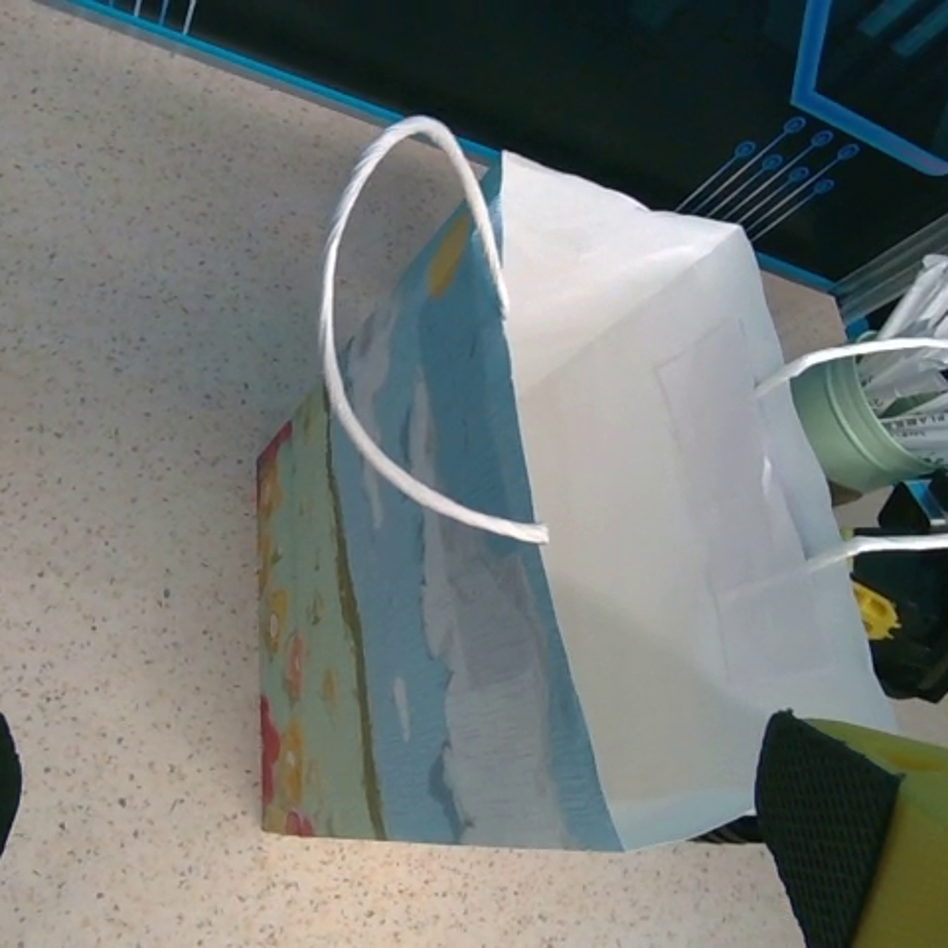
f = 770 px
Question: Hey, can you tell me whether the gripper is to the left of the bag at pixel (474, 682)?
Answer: Yes

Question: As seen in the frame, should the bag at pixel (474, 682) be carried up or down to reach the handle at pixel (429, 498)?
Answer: Up

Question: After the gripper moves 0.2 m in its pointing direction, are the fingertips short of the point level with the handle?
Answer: No

